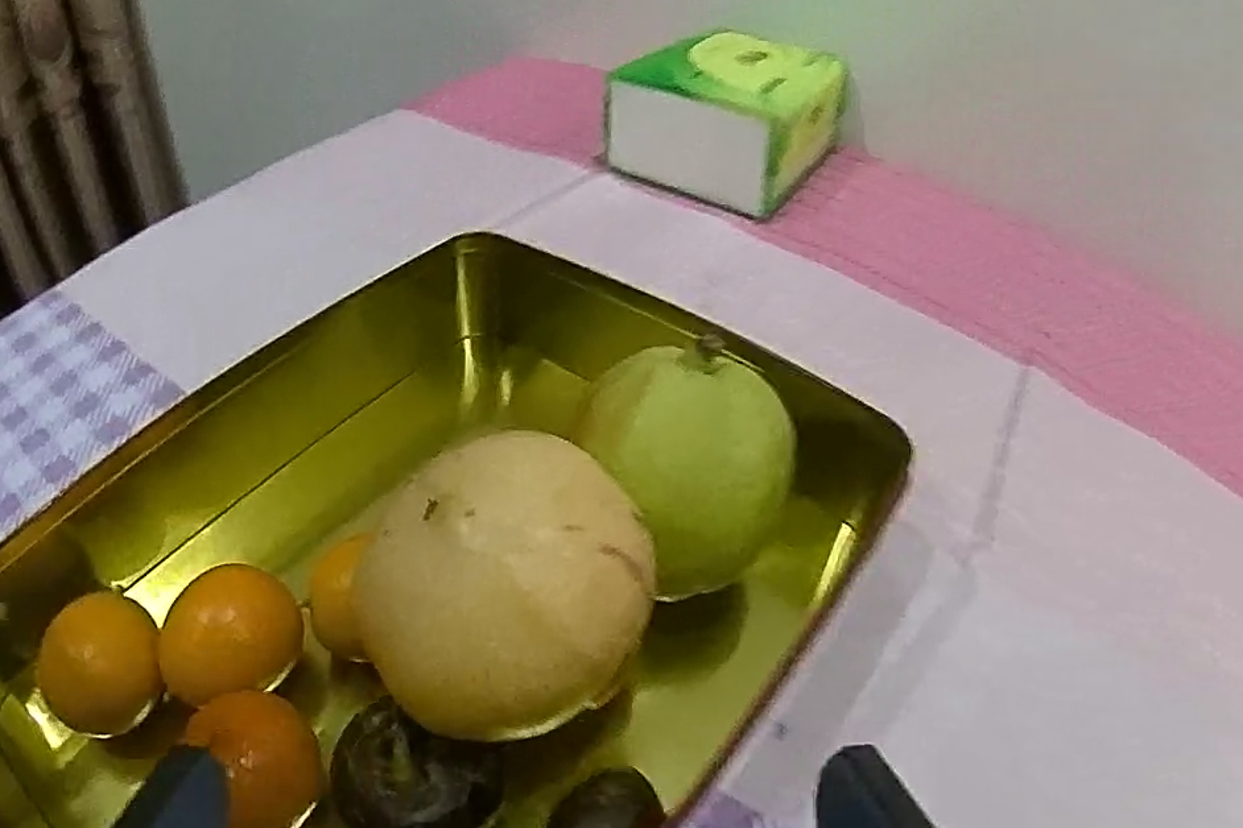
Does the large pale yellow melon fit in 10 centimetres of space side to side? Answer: Yes
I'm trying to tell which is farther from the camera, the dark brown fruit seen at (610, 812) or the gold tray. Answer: The gold tray
